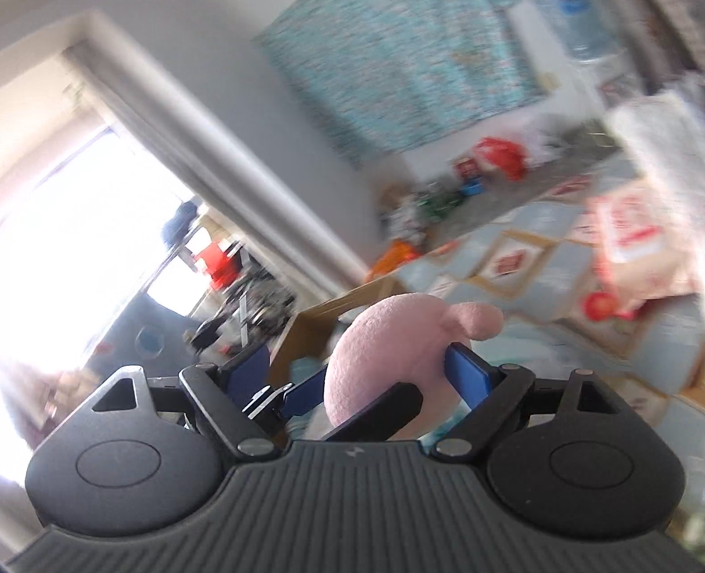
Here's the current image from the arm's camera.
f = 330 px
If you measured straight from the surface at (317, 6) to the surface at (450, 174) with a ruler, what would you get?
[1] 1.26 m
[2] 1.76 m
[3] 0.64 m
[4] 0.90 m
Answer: 1
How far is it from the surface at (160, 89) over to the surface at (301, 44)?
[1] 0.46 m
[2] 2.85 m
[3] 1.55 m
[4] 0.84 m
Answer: 4
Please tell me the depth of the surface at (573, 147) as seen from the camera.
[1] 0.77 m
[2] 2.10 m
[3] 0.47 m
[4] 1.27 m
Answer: 4
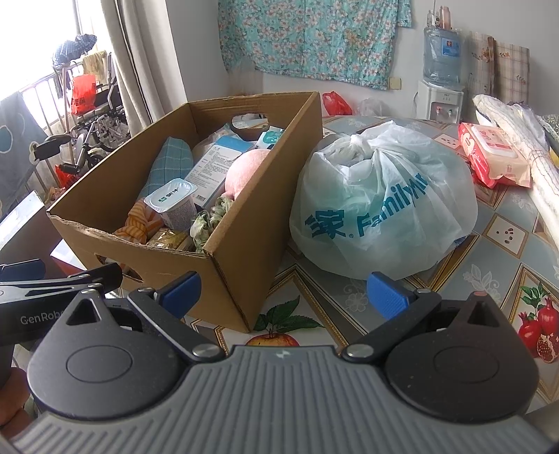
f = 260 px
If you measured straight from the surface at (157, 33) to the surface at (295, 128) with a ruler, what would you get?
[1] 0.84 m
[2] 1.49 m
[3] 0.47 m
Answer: 2
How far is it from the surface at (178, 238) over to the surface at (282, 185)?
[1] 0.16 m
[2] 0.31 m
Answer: 1
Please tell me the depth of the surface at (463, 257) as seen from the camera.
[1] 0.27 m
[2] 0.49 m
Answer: 1
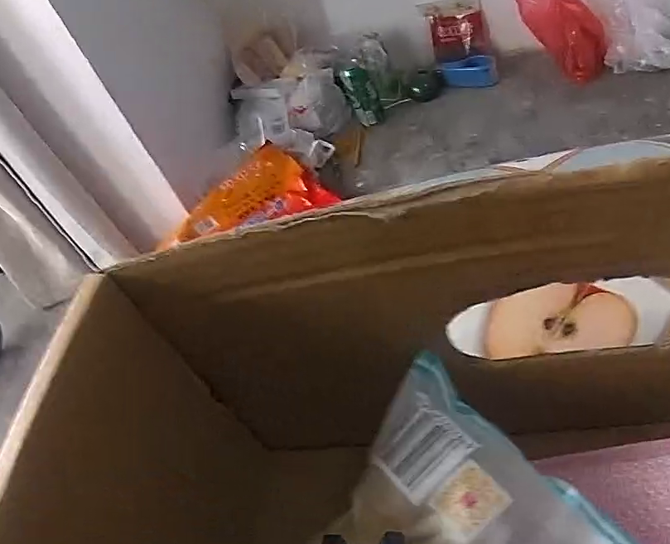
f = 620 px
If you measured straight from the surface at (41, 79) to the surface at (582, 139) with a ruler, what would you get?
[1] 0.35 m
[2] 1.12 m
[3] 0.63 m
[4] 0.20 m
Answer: 2
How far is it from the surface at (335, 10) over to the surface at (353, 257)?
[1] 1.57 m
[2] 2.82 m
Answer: 1
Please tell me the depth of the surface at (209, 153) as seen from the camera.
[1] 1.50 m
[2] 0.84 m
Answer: 1
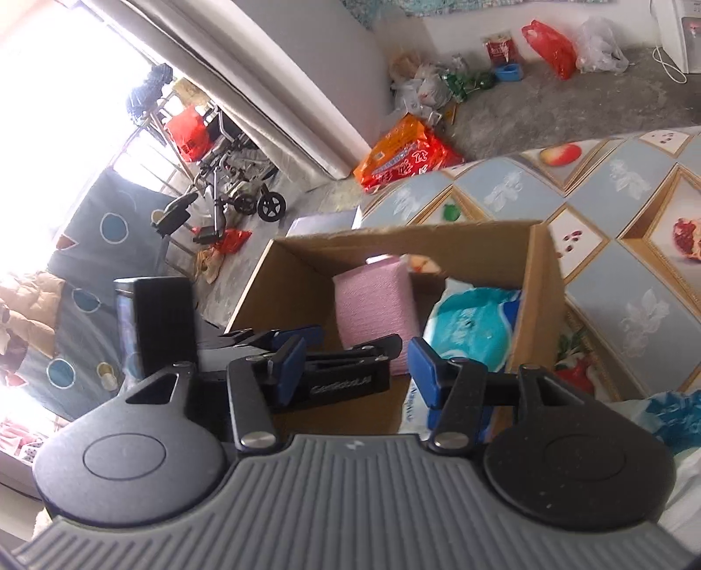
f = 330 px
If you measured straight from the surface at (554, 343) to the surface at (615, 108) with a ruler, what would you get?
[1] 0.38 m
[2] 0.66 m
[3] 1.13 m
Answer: 3
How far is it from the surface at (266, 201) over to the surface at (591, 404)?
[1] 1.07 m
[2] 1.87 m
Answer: 2
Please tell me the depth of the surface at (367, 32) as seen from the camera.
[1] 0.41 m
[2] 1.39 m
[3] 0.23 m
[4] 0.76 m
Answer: 2
